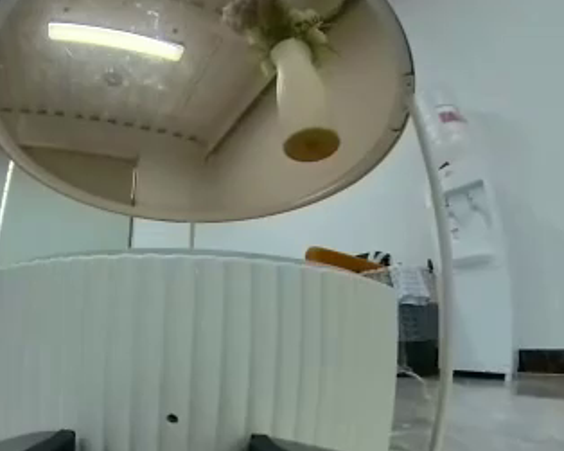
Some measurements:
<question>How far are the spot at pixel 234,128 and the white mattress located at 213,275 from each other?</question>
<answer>I'd need a view that shows the white mattress, and this one doesn't.</answer>
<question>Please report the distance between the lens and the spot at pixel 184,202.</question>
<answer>56.6cm.</answer>
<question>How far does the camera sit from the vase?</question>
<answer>36.1cm.</answer>
